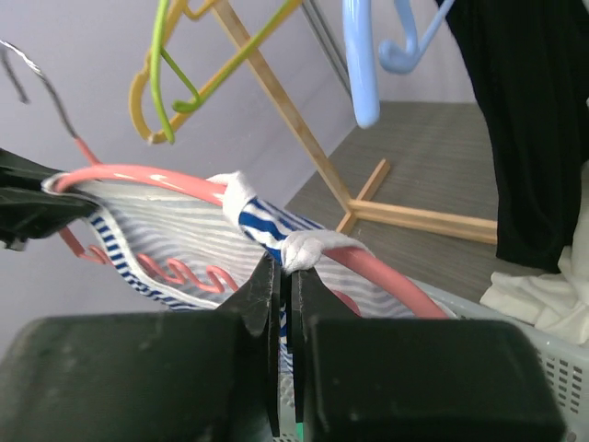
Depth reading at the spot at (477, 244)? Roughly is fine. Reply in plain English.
I'd estimate 0.54 m.
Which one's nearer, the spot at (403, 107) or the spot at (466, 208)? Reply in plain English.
Closer: the spot at (466, 208)
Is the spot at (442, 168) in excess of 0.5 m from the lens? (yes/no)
yes
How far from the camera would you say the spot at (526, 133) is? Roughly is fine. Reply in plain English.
Maybe 0.26 m.
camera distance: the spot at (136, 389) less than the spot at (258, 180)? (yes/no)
yes
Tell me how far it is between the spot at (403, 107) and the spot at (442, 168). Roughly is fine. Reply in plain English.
0.26 m or so.
